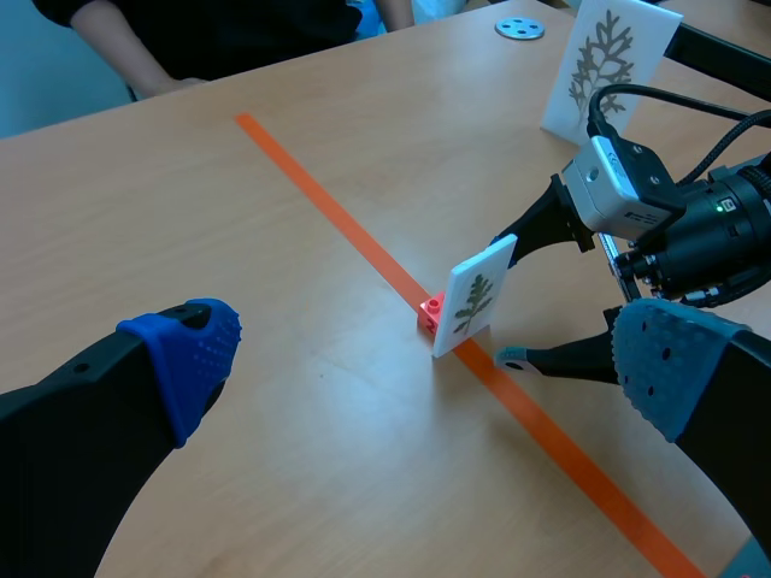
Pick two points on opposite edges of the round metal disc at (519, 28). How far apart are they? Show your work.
Actual size ≈ 7.9 cm
Endpoints: (495, 28), (545, 28)
Size in the image = 545 − 495 = 50 px
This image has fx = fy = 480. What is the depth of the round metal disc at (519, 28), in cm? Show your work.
Depth = focal length × actual size ÷ size in the image = 480 × 7.9 ÷ 50 = 75.8 cm
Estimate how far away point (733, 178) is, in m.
0.245
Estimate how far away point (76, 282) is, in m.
0.389
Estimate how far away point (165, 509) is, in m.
0.283
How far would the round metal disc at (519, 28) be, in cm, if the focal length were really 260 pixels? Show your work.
Depth = focal length × actual size ÷ size in the image = 260 × 7.9 ÷ 50 = 41.1 cm
